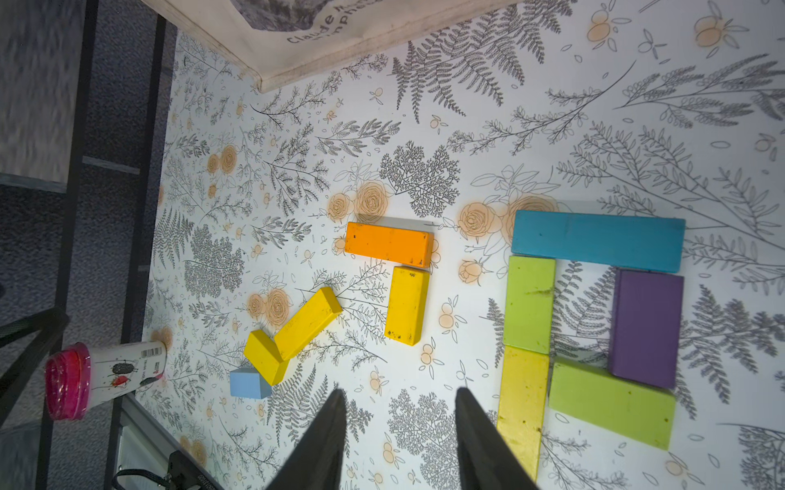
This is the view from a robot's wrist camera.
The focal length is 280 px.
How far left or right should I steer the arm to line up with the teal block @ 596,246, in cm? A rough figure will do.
13 right
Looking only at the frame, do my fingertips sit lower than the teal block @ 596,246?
yes
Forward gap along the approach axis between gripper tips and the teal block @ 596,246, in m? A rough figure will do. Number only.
0.09
